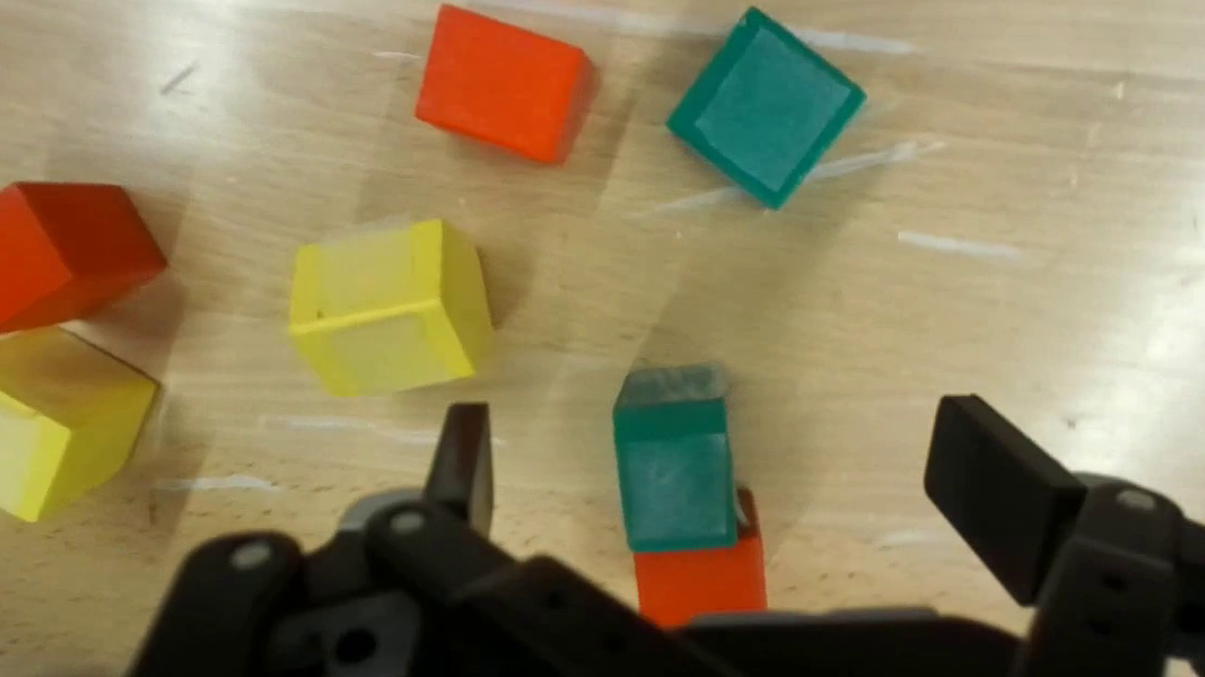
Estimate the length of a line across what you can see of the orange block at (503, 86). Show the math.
Real span ≈ 4.3 cm
Endpoints: (425, 60), (584, 114)
Apparent span = √((584 - 425)² + (114 - 60)²) = 168 px
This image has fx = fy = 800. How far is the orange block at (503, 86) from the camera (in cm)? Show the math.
Distance from the camera = focal length × real span / apparent span = 800 × 4.3 / 168 = 20.5 cm
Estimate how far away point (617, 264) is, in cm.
23.4
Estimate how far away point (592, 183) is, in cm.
23.1
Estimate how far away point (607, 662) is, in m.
0.080
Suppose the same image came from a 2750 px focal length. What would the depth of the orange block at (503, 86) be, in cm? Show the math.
Distance from the camera = focal length × real span / apparent span = 2750 × 4.3 / 168 = 70.4 cm
